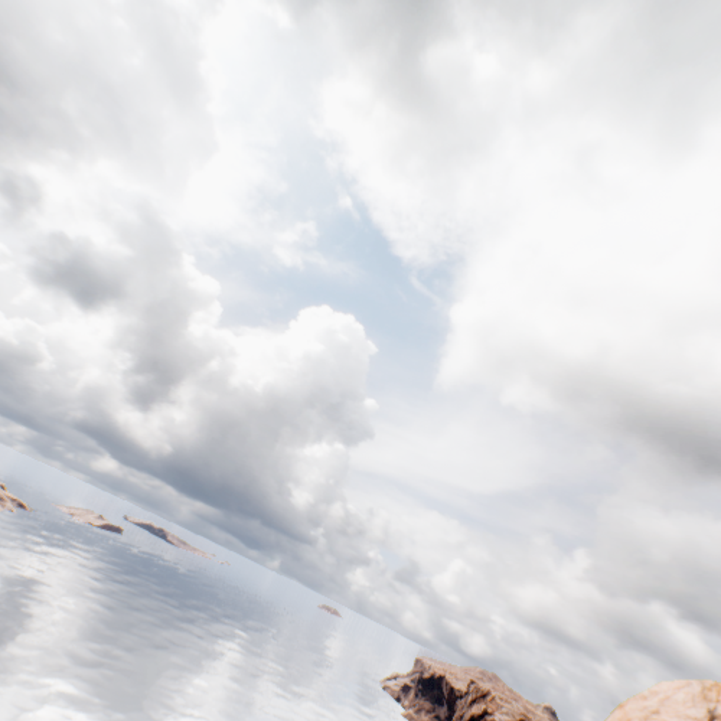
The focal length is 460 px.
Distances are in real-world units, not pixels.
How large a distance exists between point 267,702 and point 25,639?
39050mm

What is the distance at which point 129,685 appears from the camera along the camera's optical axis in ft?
187

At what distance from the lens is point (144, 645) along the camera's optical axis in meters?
74.2

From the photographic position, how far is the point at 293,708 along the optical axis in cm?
7766

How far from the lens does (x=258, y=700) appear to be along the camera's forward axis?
2909 inches

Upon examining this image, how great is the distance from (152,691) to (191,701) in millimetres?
5880

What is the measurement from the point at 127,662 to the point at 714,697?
6963cm

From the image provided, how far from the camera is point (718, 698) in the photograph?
3640 centimetres

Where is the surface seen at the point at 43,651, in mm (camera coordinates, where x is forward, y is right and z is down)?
(55674, -39636, 36568)

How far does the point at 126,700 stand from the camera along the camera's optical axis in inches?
2091

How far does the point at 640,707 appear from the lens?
39.2 m

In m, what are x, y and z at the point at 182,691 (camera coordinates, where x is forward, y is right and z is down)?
(63.18, -25.31, 47.10)

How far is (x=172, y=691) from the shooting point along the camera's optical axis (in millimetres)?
61577

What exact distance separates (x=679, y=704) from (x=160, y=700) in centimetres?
5772

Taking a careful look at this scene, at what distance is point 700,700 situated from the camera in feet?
122

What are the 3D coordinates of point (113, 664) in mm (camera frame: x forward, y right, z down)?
(61375, -34109, 42023)
